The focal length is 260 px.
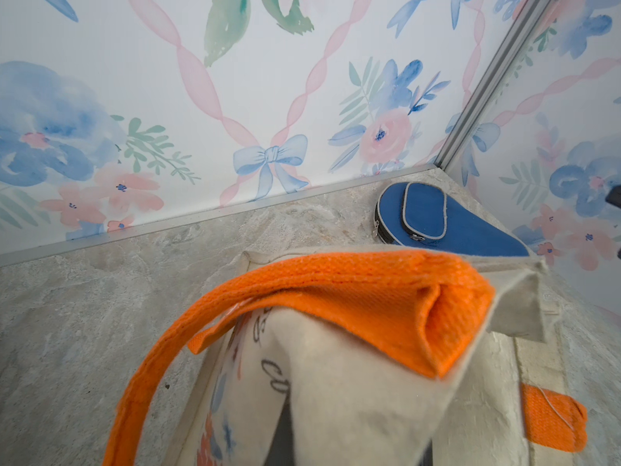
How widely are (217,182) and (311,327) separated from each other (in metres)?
0.42

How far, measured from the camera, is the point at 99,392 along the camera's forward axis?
0.27 meters

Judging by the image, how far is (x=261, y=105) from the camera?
15.65 inches

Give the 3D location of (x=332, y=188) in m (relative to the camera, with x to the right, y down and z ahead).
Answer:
(0.047, -0.089, 0.562)

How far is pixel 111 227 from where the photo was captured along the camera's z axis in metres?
0.41

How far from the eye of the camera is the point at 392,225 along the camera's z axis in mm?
476

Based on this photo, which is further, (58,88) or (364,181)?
(364,181)

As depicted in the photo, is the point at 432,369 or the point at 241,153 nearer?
the point at 432,369

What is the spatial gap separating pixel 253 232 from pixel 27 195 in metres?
0.29

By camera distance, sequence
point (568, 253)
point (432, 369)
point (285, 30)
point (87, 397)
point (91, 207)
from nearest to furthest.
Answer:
point (432, 369)
point (87, 397)
point (285, 30)
point (91, 207)
point (568, 253)

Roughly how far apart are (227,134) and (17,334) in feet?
1.13

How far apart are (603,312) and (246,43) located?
79.1 cm

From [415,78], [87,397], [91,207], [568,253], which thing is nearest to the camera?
[87,397]

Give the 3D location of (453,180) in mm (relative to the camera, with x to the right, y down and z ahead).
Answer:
(357, -122, 660)

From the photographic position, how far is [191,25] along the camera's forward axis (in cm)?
30.0

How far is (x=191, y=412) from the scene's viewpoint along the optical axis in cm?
27.5

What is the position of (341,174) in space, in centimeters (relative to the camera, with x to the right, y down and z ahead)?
(6.8, -12.2, 58.3)

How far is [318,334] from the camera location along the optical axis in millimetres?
75

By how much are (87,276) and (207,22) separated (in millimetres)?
340

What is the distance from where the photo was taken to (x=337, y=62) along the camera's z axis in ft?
1.35

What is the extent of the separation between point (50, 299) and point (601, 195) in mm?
900

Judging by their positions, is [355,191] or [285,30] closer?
[285,30]

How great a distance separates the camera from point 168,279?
0.36 metres
